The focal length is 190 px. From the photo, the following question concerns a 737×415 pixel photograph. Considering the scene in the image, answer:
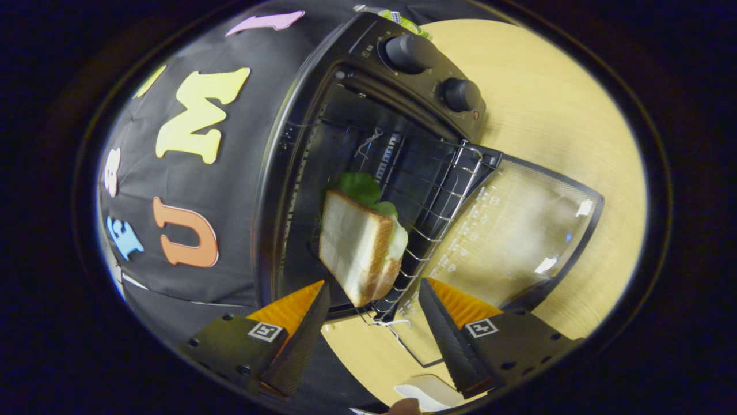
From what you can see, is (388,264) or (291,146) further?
(388,264)

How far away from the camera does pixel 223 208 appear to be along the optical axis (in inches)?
17.87

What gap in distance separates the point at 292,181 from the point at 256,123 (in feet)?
1.69

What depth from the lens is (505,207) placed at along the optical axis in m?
0.16

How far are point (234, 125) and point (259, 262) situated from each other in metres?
0.55

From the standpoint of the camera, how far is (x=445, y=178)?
192 mm

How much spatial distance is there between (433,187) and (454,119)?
0.09m

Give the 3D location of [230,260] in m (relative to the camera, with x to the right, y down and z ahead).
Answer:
(-0.540, 0.215, 0.513)

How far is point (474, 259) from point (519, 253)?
5.6cm

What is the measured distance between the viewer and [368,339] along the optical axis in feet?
0.93

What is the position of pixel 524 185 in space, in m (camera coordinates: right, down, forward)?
(0.159, -0.030, 0.146)

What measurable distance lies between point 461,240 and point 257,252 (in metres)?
0.21

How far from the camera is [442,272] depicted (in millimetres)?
211

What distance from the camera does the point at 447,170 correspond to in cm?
18.8

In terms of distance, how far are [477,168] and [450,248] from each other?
0.375 ft

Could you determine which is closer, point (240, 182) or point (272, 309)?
point (272, 309)

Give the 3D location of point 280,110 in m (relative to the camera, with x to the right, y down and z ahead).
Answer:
(-0.052, -0.064, 0.080)

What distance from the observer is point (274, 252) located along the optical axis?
0.11 metres

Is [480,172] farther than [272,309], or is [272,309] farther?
[480,172]

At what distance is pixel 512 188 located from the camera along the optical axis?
0.516ft

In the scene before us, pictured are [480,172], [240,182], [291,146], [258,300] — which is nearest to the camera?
[291,146]

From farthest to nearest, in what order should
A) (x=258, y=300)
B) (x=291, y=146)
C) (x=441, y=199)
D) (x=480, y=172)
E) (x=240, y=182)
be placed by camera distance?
(x=240, y=182) > (x=441, y=199) > (x=480, y=172) > (x=258, y=300) > (x=291, y=146)

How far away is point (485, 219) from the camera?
0.592ft
